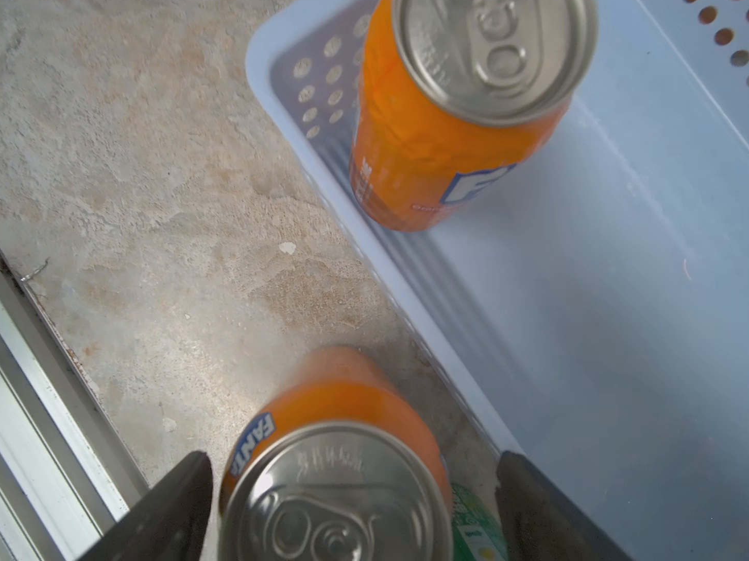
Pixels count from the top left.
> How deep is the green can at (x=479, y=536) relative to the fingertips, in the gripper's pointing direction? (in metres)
0.021 metres
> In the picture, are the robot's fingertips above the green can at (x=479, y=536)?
yes
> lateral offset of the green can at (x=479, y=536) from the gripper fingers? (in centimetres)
right 5.2 centimetres
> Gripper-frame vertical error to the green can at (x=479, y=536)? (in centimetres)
down 6.9 centimetres
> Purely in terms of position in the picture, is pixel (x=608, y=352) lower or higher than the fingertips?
higher
